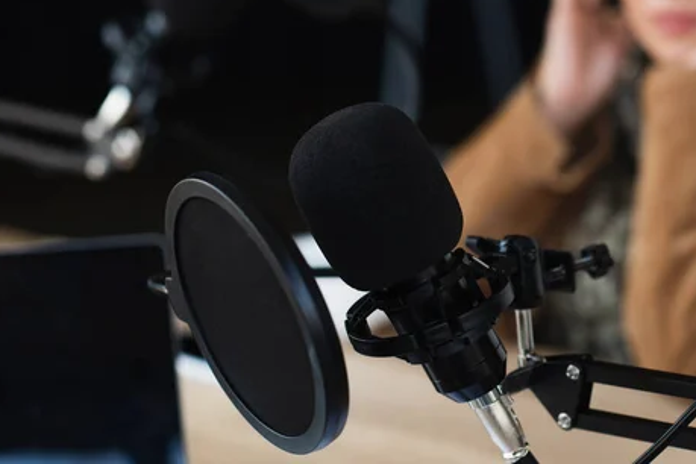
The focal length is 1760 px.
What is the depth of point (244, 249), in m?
0.84
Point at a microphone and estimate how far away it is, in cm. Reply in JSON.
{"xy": [172, 26], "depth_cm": 128.2}
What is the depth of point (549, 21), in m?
1.64
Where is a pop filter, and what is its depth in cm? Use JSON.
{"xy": [257, 316], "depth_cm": 84.8}
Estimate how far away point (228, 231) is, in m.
0.84
